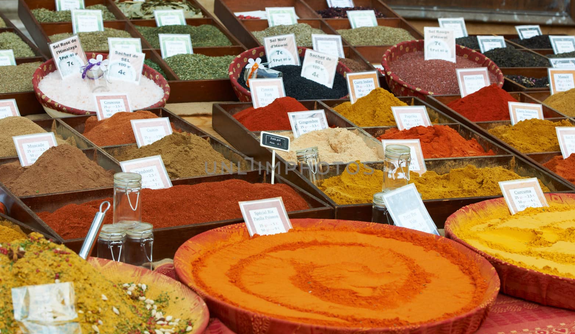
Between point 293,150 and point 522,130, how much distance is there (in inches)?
44.1

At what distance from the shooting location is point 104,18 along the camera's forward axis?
444cm

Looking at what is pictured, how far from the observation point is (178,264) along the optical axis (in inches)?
56.6

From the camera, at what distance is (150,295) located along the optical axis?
131 centimetres

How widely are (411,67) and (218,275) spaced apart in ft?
8.75

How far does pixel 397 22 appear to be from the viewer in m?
4.90

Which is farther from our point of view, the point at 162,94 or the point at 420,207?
the point at 162,94

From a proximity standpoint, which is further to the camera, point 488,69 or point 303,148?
point 488,69

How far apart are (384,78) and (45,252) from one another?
309cm

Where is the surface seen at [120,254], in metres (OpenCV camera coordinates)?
(-0.38, 0.20, 1.49)

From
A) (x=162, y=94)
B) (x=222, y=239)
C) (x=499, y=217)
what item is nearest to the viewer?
(x=222, y=239)

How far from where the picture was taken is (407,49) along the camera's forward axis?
4018 mm

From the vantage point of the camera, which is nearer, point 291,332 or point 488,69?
point 291,332

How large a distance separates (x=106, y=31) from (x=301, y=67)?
1303 millimetres

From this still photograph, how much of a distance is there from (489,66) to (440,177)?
170 cm

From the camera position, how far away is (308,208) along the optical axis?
205 centimetres

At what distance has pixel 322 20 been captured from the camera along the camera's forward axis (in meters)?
4.54

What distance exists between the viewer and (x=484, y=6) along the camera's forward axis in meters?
6.19

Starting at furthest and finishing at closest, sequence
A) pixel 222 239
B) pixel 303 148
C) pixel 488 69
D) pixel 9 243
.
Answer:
pixel 488 69 > pixel 303 148 > pixel 222 239 > pixel 9 243

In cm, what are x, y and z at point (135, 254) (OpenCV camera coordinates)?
(-35, 20, 150)

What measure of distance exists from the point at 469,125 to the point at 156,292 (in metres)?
2.13

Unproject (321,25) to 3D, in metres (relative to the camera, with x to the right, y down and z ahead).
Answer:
(0.24, -1.00, 4.55)

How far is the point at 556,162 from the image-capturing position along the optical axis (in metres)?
2.65
